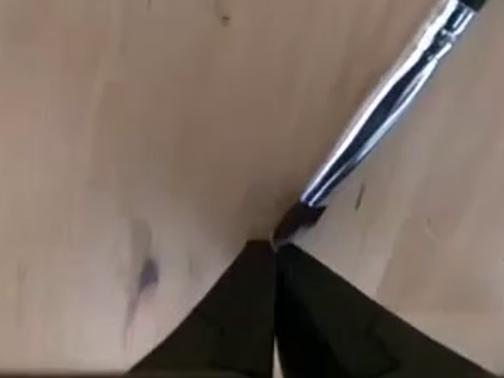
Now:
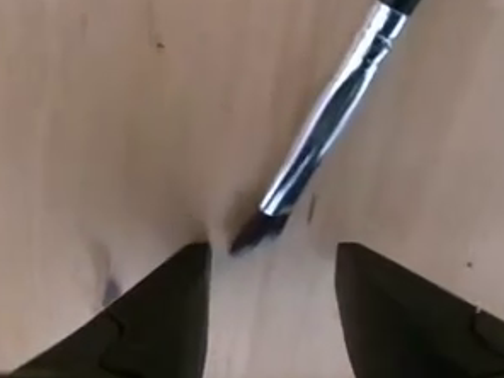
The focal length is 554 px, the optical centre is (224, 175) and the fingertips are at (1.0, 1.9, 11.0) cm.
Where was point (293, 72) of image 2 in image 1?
[360, 56]
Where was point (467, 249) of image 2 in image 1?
out of view
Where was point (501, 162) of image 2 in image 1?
out of view
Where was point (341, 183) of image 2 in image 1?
[392, 171]
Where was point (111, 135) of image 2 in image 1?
[160, 110]
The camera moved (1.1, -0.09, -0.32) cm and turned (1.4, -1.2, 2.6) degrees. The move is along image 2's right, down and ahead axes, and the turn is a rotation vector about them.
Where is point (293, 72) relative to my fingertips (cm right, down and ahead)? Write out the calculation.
In image 1: (360, 56)
Lens distortion: small
Corrected for the turn = (360, 56) rotated by (-1.4, 1.2, -2.6) degrees = (366, 63)
Disparity in x = 366 − 293 = 73 px
Pixels from centre = 366 − 224 = 142 px
Depth = (focal length × move right − pixels from centre × move ahead) / disparity = (554 × 1.1 − 142 × (-0.32)) / 73 = (609.4 − (-45.44)) / 73 = 654.84 / 73 = 9.0 cm
Right of the camera = (x − centre x) × depth / focal length = (293 − 224) × 9.0 / 554 = 1.1 cm
Down from the camera = (y − centre y) × depth / focal length = (72 − 175) × 9.0 / 554 = -1.7 cm
From the fingertips = (right, down, depth) − fingertips = (1.1, -1.7, 9.0) − (1.0, 1.9, 11.0) = (0.1, -3.6, -2.0) cm
Would closing now pinch that exact spot? no
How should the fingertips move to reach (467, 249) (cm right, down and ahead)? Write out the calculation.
In image 1: out of view, so can't triangulate
Depth by eye ≈ 11.5 cm
Right of the camera = (x − centre x) × depth / focal length = (467 − 224) × 11.5 / 554 = 5.0 cm
Down from the camera = (y − centre y) × depth / focal length = (249 − 175) × 11.5 / 554 = 1.5 cm
From the fingertips = (right, down, depth) − fingertips = (5.0, 1.5, 11.5) − (1.0, 1.9, 11.0) = (4.0, -0.4, 0.5) cm
Would closing now pinch that exact spot? maybe
